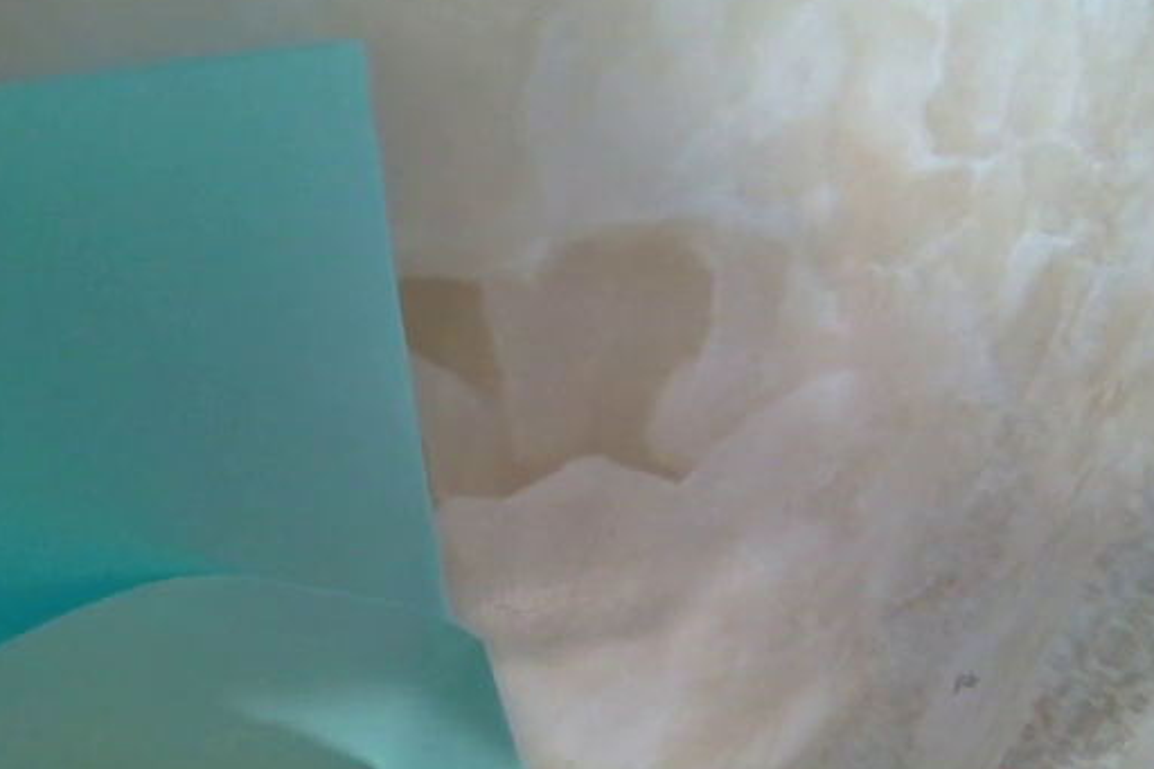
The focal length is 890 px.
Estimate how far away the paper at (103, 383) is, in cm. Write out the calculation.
Actual span: about 3.3 cm
Edges: (58, 80), (134, 582)
Span in the image = sqrt((134 - 58)^2 + (582 - 80)^2) = 508 px
Depth = focal length * actual span / span in the image = 890 * 3.3 / 508 = 5.8 cm
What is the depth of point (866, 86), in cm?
9.8
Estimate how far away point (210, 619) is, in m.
0.070
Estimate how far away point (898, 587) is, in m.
0.160
